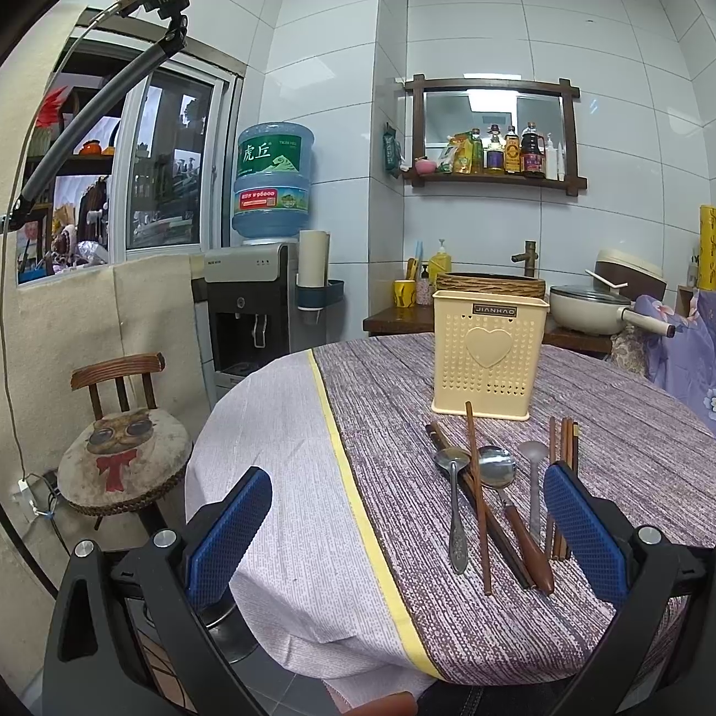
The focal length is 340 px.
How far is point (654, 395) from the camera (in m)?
0.494
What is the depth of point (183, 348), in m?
0.890
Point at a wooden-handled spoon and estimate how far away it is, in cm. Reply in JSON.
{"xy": [508, 504], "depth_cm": 26.9}
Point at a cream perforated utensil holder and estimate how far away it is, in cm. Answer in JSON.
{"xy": [489, 356], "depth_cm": 40.1}
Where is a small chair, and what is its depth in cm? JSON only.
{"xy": [122, 446], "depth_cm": 45.8}
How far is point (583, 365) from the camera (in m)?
0.651
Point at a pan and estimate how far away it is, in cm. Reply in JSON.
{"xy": [592, 317], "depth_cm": 87.4}
